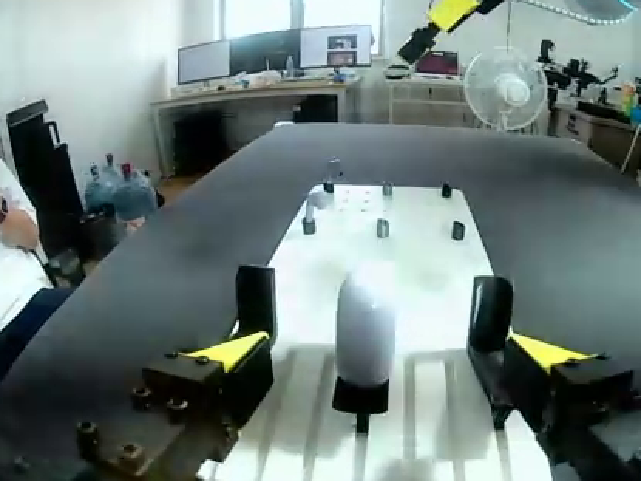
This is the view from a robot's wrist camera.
Question: how far away is point (433, 279) from the camera in this shot
A rough figure will do.
Answer: I'd estimate 20 cm.

Question: How distant is point (433, 279) from the white earbud case located at (366, 325)? A rough figure will do.
Answer: Around 11 cm.

Question: Which one is more in the foreground, point (320, 102) or the black stand located at (359, 395)?
Answer: The closer one is the black stand located at (359, 395).

Question: Nearer to camera: the white earbud case located at (366, 325), or point (275, 112)?
Answer: I'd say the white earbud case located at (366, 325).

Question: how far away is point (382, 19) from the camera in this shot
A rough figure will do.
Answer: Somewhere near 224 cm.

